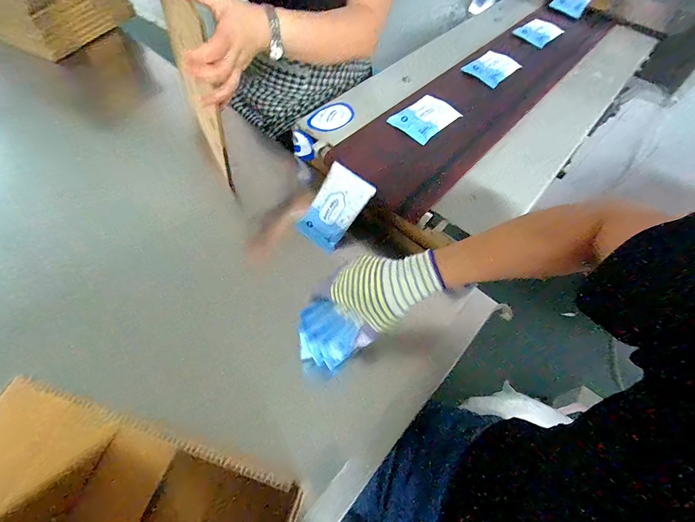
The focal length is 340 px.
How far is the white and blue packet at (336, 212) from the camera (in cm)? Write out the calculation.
Edge pixels: (356, 174), (311, 242)
Actual span ~ 13.6 cm
Apparent span = sqrt((356 - 311)**2 + (242 - 174)**2) = 82 px
Distance from the camera = focal length * actual span / apparent span = 340 * 13.6 / 82 = 56.4 cm
